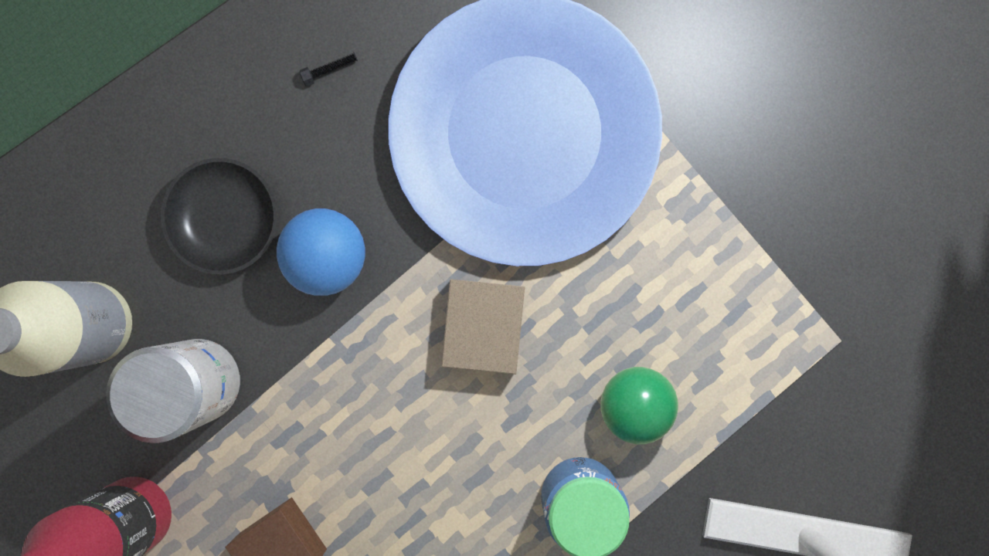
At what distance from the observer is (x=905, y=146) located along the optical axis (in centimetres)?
88.6

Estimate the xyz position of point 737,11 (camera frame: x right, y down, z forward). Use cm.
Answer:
(19.3, -21.1, 88.7)

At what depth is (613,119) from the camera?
2.874 feet

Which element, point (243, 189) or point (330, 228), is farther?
point (243, 189)

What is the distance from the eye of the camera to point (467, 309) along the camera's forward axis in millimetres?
853

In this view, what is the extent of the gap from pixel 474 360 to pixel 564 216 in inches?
5.24

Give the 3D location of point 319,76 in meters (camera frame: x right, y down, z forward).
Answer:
(-0.139, -0.160, 0.887)

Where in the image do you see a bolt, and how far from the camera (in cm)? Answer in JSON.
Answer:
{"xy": [322, 70], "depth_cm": 87.8}

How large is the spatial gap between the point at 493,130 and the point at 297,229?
174 mm

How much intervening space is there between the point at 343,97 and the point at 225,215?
13.2 centimetres

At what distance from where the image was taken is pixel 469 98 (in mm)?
880

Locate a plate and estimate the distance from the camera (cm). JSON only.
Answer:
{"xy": [525, 130], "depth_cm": 88.0}

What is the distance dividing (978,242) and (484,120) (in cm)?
40.3

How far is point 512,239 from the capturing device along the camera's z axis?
0.869 meters

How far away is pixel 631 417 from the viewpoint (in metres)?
0.825

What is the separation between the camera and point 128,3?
5.584 feet

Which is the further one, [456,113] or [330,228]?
[456,113]

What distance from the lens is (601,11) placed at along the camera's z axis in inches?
34.91
